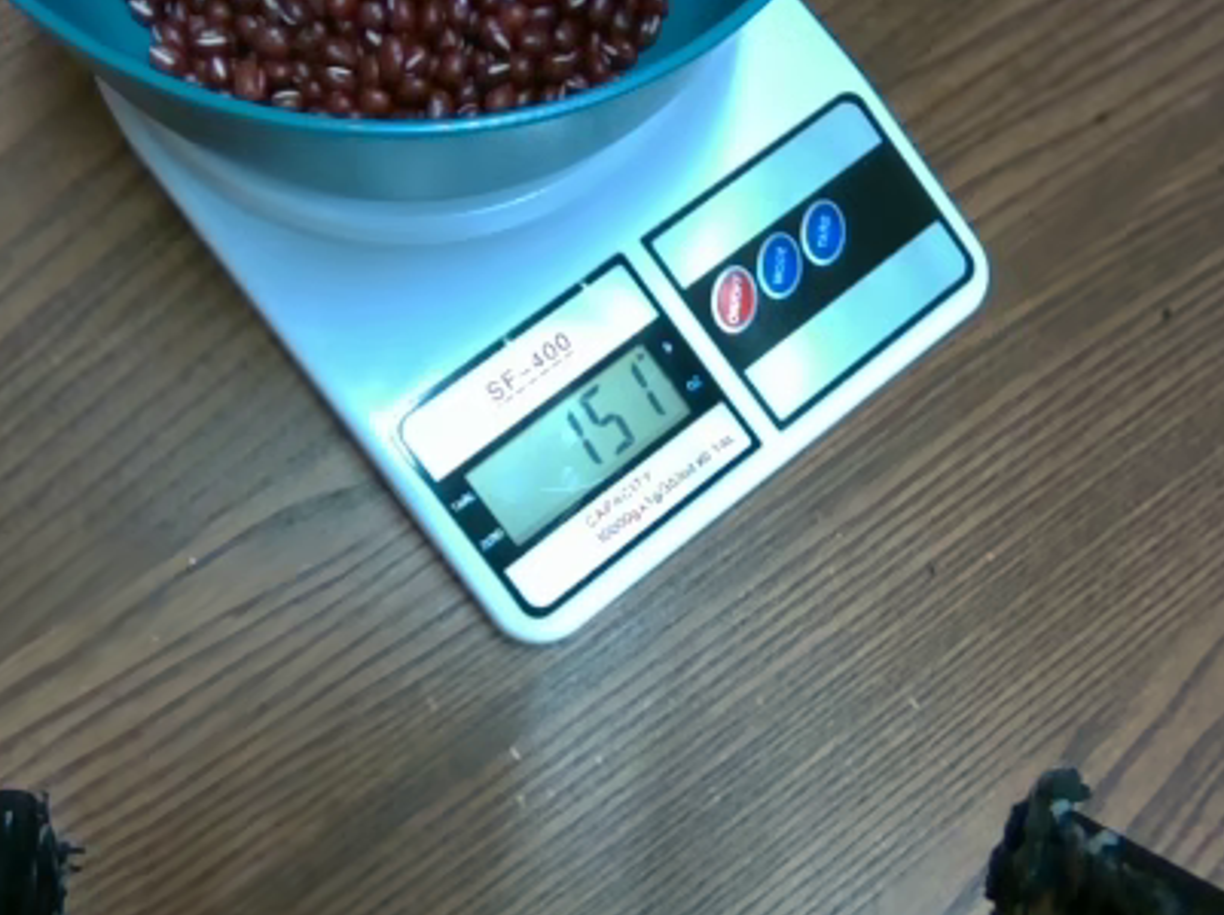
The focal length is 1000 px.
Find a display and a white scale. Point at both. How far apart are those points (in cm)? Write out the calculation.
Display: pixel (624, 407), depth: about 22.8 cm
White scale: pixel (584, 343), depth: about 22.7 cm
Offset in the image plane: about 1.7 cm
Depth offset = 22.8 - 22.7 = 0.1 cm
Straight-line distance = sqrt(offset in the image plane^2 + depth offset^2) = sqrt(1.7^2 + 0.1^2) = 1.7 cm
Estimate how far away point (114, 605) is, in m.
0.227
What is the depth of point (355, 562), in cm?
23.4
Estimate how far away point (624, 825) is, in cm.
23.1
